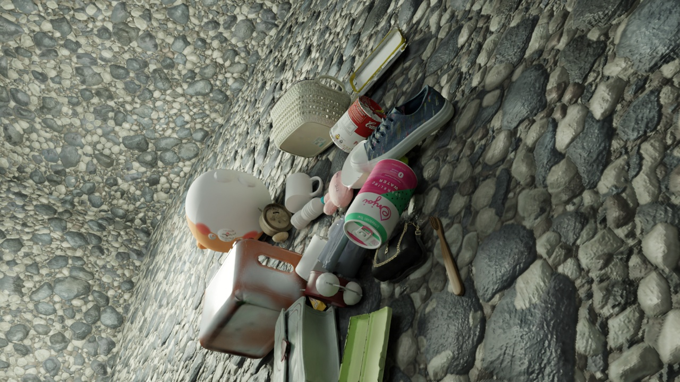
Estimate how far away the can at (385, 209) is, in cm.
89.6
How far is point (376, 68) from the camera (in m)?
1.276
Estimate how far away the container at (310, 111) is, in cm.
137.8
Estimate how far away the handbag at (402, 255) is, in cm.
86.5
